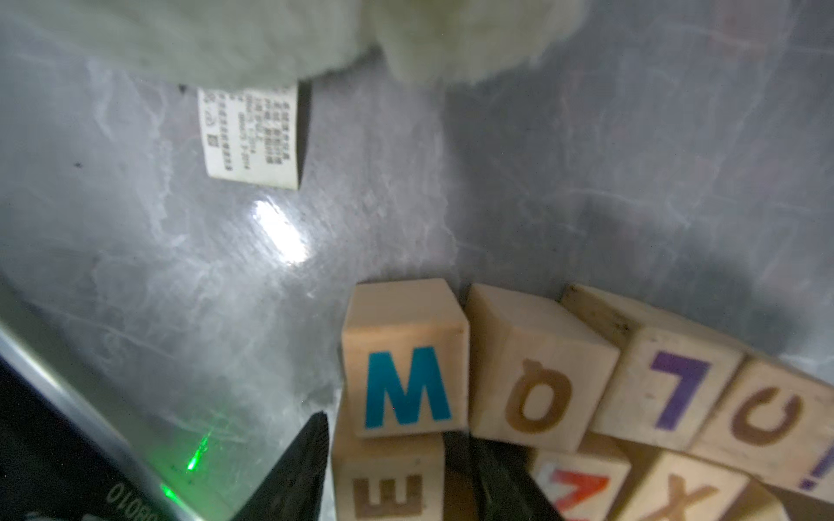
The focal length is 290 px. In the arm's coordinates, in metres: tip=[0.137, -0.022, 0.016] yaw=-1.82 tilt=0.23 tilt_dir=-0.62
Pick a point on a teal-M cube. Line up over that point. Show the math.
Teal-M cube: pixel (406, 360)
Spot straight below the gripper: (403, 427)
Error right in the picture: about -0.001 m
Error up in the picture: about 0.036 m
Picture right, in the arm's axes = (cos(yaw), sin(yaw)) = (cos(-1.82), sin(-1.82)) = (-0.247, -0.969)
Picture up, in the arm's axes = (-sin(yaw), cos(yaw)) = (0.969, -0.247)
Move = error right * picture right + error up * picture up = -0.001 * (-0.247, -0.969) + 0.036 * (0.969, -0.247) = (0.035, -0.008) m
New position = tip + move = (0.137, -0.022) + (0.035, -0.008) = (0.172, -0.030) m
Length of the move = sqrt(0.035^2 + (-0.008)^2) = 0.036 m
Lined up already (within 0.02 m)? 0.036 >= 0.02, so no
